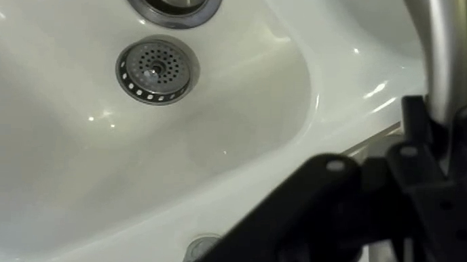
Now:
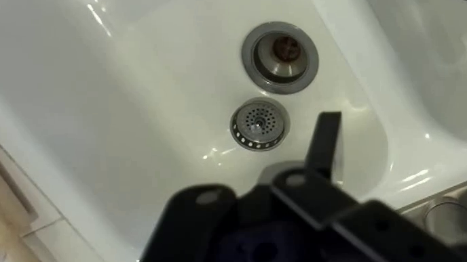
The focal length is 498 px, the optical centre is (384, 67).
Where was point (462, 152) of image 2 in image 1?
[403, 71]
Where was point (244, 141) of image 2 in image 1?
[141, 94]
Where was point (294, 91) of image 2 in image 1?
[198, 23]
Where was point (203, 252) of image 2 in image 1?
on the gripper
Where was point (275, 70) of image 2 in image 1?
out of view
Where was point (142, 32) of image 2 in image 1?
out of view
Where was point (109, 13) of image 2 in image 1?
out of view
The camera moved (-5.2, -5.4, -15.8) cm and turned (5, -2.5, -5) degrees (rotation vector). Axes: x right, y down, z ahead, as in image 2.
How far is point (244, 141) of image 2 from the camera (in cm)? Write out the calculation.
In image 1: (141, 94)
Lens distortion: small
With the camera's turn undone = (141, 94) rotated by (-5, 2.5, 5) degrees = (163, 117)
Parallax in x = 163 - 244 = -81 px
Pixels from centre = 163 - 384 = -221 px
Depth = (focal length * move right - pixels from centre * move ahead) / parallax = (498 * (-5.2) - (-221) * (-15.8)) / (-81) = (-2589.6 - 3491.8) / (-81) = -6081.4 / (-81) = 75.1 cm
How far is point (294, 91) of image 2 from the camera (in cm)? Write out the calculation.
In image 1: (198, 23)
Lens distortion: small
With the camera's turn undone = (198, 23) rotated by (-5, 2.5, 5) degrees = (226, 52)
Parallax in x = 226 - 294 = -68 px
Pixels from centre = 226 - 384 = -158 px
Depth = (focal length * move right - pixels from centre * move ahead) / parallax = (498 * (-5.2) - (-158) * (-15.8)) / (-68) = (-2589.6 - 2496.4) / (-68) = -5086 / (-68) = 74.8 cm
